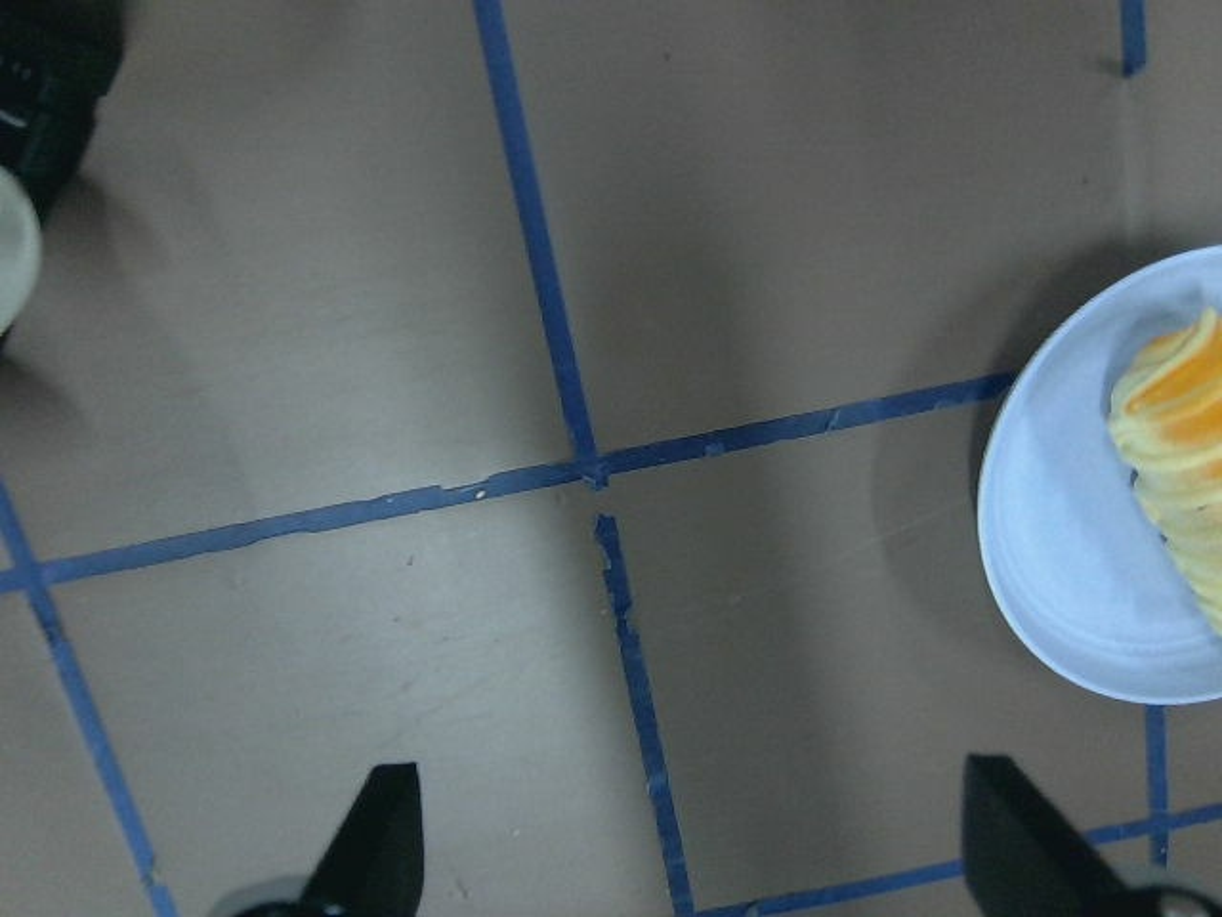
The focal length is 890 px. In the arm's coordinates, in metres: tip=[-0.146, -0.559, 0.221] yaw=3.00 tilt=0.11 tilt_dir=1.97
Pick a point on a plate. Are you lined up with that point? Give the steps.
Plate: pixel (1089, 587)
Spot straight below the gripper: (618, 488)
Error right in the picture ≈ 0.213 m
Error up in the picture ≈ -0.054 m
Picture right, in the arm's axes = (cos(yaw), sin(yaw)) = (cos(3.00), sin(3.00)) = (-0.990, 0.141)
Picture up, in the arm's axes = (-sin(yaw), cos(yaw)) = (-0.141, -0.990)
Move = error right × picture right + error up × picture up = 0.213 × (-0.990, 0.141) + (-0.054) × (-0.141, -0.990) = (-0.203, 0.083) m
New position = tip + move = (-0.146, -0.559) + (-0.203, 0.083) = (-0.349, -0.476) m
Length of the move = √((-0.203)² + 0.083²) = 0.219 m
Lined up (within 0.02 m)? 0.219 ≥ 0.02, so no
